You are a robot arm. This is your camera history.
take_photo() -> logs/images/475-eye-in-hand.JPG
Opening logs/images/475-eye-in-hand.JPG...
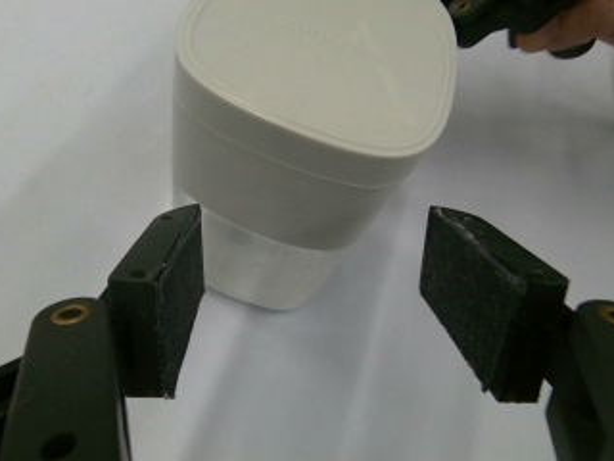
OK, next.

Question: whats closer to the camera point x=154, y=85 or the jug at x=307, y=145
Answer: jug at x=307, y=145

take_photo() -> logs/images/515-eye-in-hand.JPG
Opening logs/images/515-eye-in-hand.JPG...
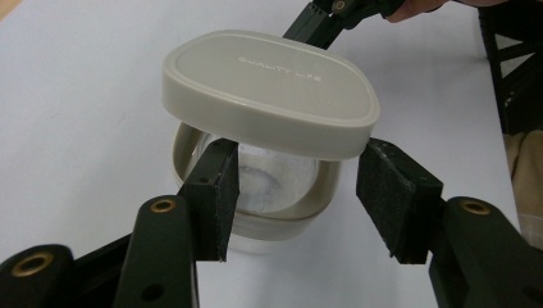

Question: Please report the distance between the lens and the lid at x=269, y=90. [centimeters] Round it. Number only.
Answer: 10

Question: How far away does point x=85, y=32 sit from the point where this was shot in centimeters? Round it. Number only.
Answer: 27

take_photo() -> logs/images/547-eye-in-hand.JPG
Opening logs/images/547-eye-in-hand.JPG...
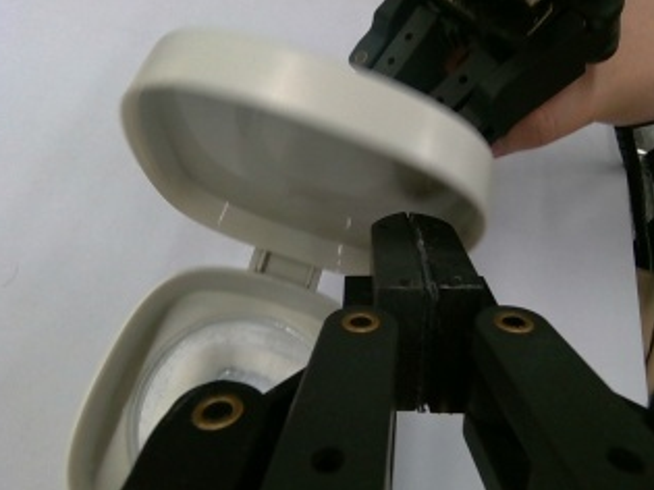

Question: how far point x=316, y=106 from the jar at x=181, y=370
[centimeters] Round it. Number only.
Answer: 10

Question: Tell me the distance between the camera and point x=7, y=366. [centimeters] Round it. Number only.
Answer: 21

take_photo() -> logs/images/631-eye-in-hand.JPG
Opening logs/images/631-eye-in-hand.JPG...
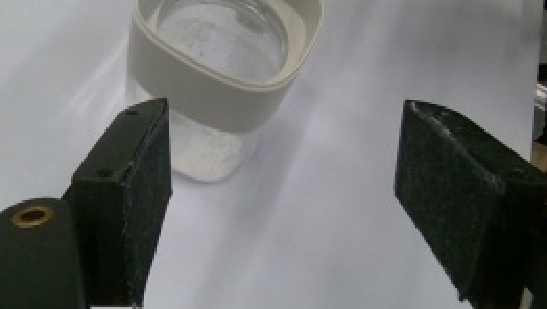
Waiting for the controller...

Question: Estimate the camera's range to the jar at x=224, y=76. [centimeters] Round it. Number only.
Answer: 17

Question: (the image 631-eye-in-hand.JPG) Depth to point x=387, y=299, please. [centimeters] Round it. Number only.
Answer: 27

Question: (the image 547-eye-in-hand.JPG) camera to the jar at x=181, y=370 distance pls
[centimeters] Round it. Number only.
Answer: 14

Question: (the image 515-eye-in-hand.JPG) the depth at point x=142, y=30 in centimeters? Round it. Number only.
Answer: 28

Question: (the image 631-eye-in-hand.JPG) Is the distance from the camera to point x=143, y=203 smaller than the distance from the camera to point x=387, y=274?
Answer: Yes.

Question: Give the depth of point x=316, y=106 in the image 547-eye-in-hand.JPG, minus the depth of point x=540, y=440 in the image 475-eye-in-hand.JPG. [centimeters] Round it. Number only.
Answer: -12

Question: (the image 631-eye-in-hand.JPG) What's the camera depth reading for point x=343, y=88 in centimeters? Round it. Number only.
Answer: 32

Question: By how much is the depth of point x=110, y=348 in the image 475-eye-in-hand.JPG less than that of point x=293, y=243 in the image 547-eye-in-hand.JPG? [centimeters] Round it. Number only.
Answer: 8

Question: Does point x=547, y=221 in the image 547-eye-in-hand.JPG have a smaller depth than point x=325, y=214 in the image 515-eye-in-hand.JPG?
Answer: No.

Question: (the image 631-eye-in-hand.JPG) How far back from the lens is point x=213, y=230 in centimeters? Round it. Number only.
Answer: 25

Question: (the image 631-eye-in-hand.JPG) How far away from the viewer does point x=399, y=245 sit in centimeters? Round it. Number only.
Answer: 28

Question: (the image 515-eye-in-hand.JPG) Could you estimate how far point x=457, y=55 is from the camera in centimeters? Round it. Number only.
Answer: 32

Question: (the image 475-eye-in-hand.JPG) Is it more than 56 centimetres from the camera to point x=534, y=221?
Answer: No.

